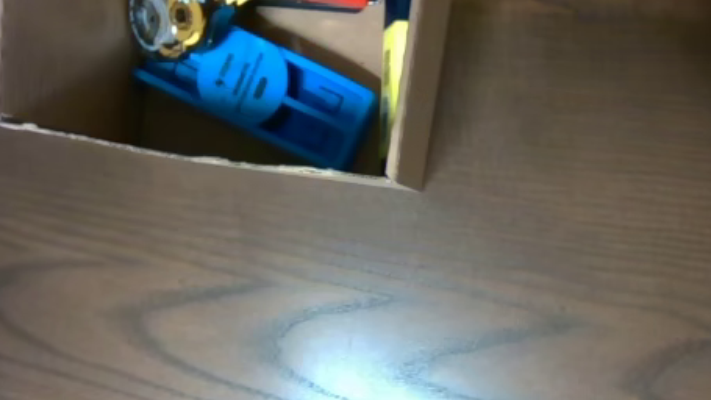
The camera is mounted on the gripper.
Suppose someone pokes the blue case at pixel (246, 80) so it slides right in the picture; does it go toward the centre or away from the centre of the frame?
Toward the centre
Suppose another picture is butted against this photo's right edge. Is the cardboard box at pixel (69, 94) nearer that shared border than the opposite edge?
No
